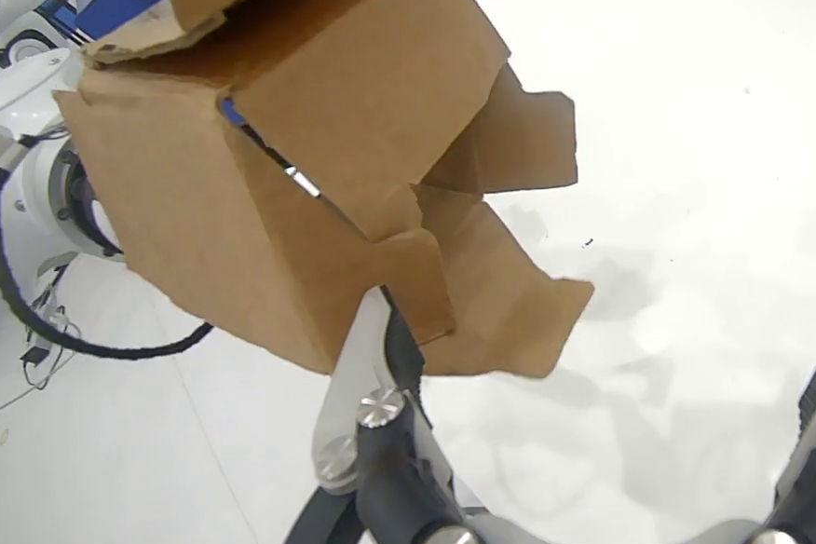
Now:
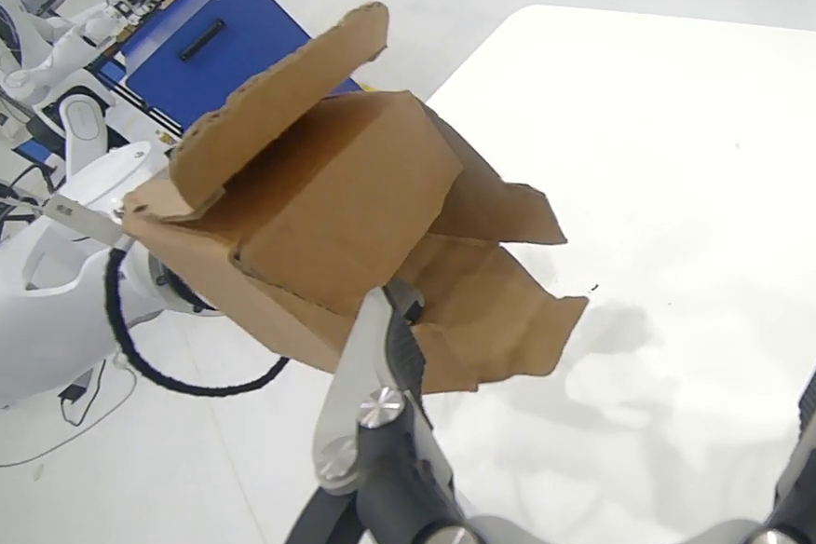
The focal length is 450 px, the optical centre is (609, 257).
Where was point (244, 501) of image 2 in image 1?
[217, 467]
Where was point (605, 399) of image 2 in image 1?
[600, 361]
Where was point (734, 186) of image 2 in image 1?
[744, 133]
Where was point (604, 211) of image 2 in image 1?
[599, 159]
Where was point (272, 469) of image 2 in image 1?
[245, 434]
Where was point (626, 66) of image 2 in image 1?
[624, 2]
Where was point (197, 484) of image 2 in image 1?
[168, 450]
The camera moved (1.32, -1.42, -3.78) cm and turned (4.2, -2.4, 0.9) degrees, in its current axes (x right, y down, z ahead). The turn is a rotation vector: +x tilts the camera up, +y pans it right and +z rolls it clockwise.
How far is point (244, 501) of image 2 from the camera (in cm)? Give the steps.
Match in image 1: (217, 467)
Lens distortion: too large to triangulate
Depth ~ 118.8 cm
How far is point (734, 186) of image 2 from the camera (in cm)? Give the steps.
Match in image 1: (744, 133)
Lens distortion: small
Without the rotation = (744, 133) rotated by (-4.2, 2.4, -0.9) degrees = (761, 164)
Disparity in x = 761 - 734 = 27 px
Pixels from centre = 761 - 609 = 152 px
Depth = (focal length * move right - pixels from centre * move ahead) / disparity = (450 * 1.32 - 152 * (-3.78)) / 27 = (594 - (-574.56)) / 27 = 1168.56 / 27 = 43.3 cm
